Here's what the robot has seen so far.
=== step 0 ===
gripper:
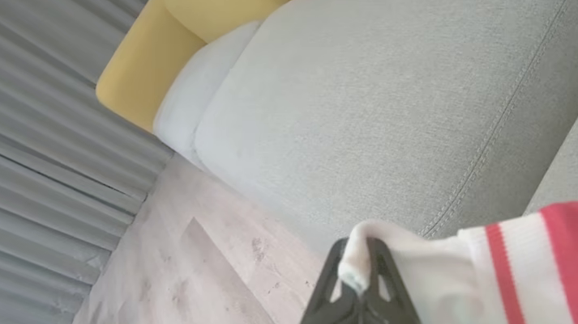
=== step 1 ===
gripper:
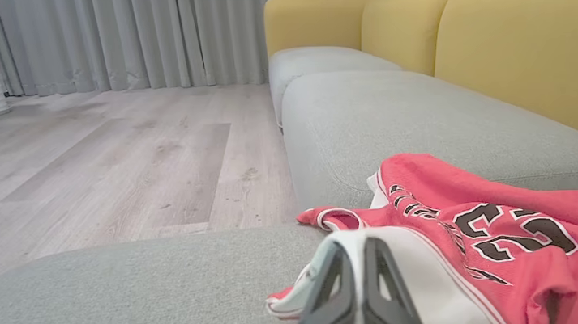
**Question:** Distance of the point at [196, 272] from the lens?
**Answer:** It's about 0.33 meters away.

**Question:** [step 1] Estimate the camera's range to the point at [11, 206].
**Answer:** Its depth is about 1.44 meters.

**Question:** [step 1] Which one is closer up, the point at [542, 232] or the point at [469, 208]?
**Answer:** That would be the point at [542, 232].

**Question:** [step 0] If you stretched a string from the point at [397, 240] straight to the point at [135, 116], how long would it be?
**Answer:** Close to 2.51 meters.

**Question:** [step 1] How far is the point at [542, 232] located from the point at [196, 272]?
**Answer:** About 0.28 meters apart.

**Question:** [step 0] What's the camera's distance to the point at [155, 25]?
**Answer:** About 2.36 meters from the camera.

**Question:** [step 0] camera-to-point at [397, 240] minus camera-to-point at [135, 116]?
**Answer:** Estimated -2.34 meters.

